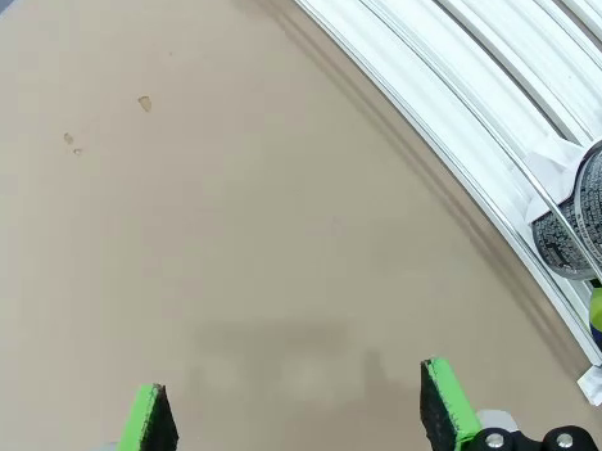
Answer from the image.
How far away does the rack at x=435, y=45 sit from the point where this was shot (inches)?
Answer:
10.1
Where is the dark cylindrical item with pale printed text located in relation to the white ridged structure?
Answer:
The dark cylindrical item is resting on the white ridged structure at the right side of the view.
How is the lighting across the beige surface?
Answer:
The beige surface is evenly and brightly lit, with only soft, faint shadows.
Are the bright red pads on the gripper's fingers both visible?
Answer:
Both pads are visible, but they are green.
